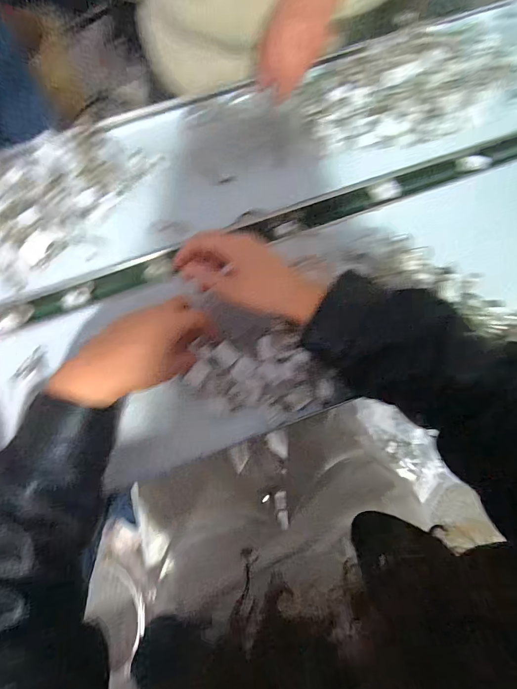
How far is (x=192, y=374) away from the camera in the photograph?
0.400 meters

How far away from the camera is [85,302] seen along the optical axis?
0.457 m

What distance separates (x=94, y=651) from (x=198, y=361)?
273 mm

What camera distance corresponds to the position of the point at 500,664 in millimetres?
310

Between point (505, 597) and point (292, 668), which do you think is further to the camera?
point (292, 668)

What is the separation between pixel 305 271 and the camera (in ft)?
1.343

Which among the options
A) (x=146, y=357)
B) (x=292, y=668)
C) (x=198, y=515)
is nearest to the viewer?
(x=146, y=357)

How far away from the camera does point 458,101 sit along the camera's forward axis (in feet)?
1.622

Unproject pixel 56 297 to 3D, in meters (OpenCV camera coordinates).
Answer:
(-0.252, -0.058, 0.463)

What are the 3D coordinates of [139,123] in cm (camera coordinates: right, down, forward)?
(-16.3, -30.1, 50.4)

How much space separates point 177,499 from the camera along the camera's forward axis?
519mm

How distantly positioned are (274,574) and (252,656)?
79 mm

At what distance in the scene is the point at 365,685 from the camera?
0.365 meters

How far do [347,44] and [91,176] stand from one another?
38.9cm

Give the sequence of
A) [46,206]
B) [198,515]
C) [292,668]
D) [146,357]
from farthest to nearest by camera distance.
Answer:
1. [198,515]
2. [46,206]
3. [292,668]
4. [146,357]

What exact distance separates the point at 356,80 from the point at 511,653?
2.044ft

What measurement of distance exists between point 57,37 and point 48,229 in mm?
584

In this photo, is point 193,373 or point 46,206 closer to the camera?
point 193,373

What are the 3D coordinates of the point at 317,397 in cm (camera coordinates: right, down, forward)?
(6.1, 5.4, 38.3)

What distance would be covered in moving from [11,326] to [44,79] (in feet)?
2.155

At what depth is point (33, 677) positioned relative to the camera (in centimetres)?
27.2

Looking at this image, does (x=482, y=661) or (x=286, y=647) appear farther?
(x=286, y=647)

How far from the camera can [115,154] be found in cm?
48.5
